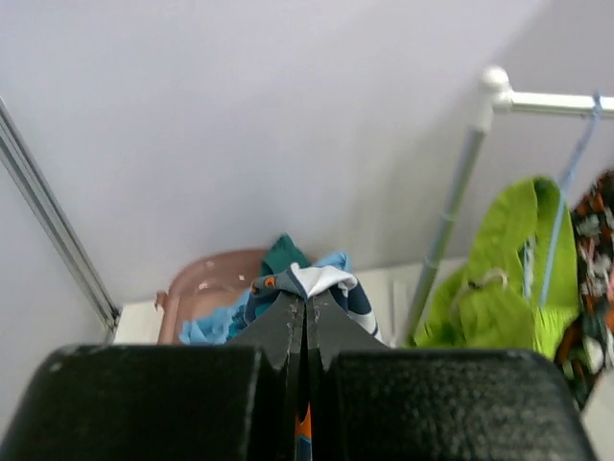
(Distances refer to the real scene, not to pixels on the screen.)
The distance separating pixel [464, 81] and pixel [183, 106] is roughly 474 mm.
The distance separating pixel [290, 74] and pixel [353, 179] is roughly 237 mm.
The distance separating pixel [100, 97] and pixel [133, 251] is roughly 317 mm.
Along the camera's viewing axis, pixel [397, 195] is 779 mm out.
